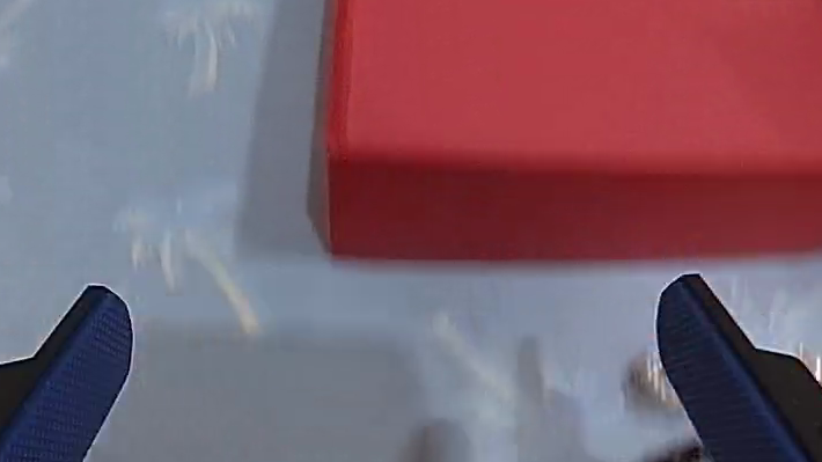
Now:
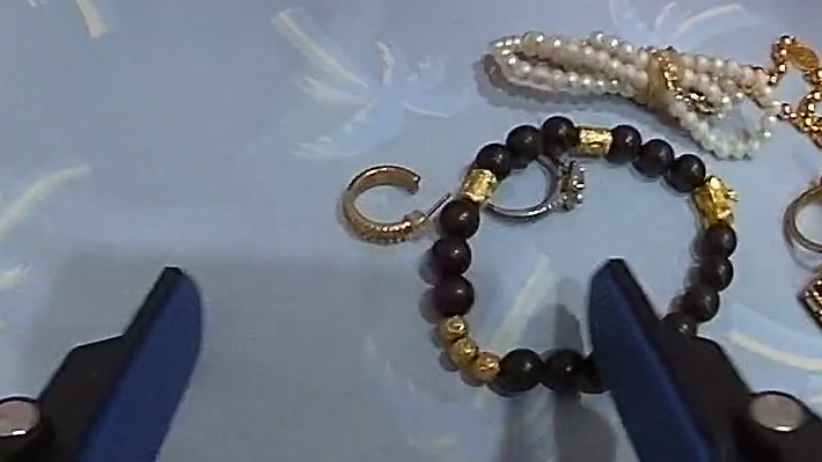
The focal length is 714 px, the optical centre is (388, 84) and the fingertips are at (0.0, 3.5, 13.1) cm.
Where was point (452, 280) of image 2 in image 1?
out of view
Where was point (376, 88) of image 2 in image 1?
[536, 409]
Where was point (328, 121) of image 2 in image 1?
[496, 443]
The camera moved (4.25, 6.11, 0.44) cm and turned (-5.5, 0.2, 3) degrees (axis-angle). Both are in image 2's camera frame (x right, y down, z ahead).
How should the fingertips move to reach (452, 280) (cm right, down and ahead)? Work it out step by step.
In image 1: out of view, so can't triangulate
Estimated depth ≈ 12.9 cm
Right of the camera = (x - centre x) * depth / focal length = (452 - 388) * 12.9 / 714 = 1.2 cm
Down from the camera = (y - centre y) * depth / focal length = (280 - 84) * 12.9 / 714 = 3.5 cm
Offset = (right, down, depth) - fingertips = (1.2, 3.5, 12.9) - (0.0, 3.5, 13.1) = (1.2, 0.0, -0.2) cm
Between the fingers? yes
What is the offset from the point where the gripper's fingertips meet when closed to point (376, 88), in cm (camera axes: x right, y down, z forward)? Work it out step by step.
In image 1: (536, 409)
Lens distortion: too large to triangulate
Estimated depth ≈ 16.3 cm
Right of the camera = (x - centre x) * depth / focal length = (376 - 388) * 16.3 / 714 = -0.3 cm
Down from the camera = (y - centre y) * depth / focal length = (88 - 84) * 16.3 / 714 = 0.1 cm
Offset = (right, down, depth) - fingertips = (-0.3, 0.1, 16.3) - (0.0, 3.5, 13.1) = (-0.3, -3.4, 3.2) cm
Between the fingers? no
